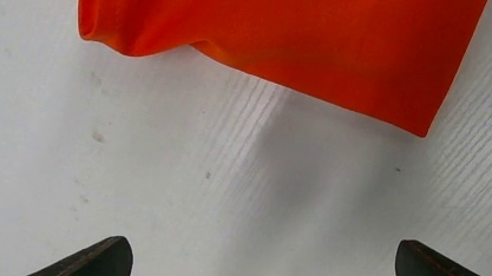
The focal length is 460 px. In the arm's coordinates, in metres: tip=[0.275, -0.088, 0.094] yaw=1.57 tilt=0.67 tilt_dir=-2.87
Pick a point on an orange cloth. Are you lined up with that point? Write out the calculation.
Orange cloth: at (346, 4)
Going straight down, the gripper lands at: (303, 191)
Offset right in the picture ~ 0.019 m
Offset up in the picture ~ 0.083 m
Picture right, in the arm's axes = (cos(yaw), sin(yaw)) = (cos(1.57), sin(1.57)) = (0.001, 1.000)
Picture up, in the arm's axes = (-sin(yaw), cos(yaw)) = (-1.000, 0.001)
Move = offset right * picture right + offset up * picture up = 0.019 * (0.001, 1.000) + 0.083 * (-1.000, 0.001) = (-0.083, 0.019) m
New position = tip + move = (0.275, -0.088) + (-0.083, 0.019) = (0.192, -0.069) m
Distance to move = sqrt((-0.083)**2 + 0.019**2) = 0.085 m
Lined up (within 0.02 m)? 0.085 >= 0.02, so no
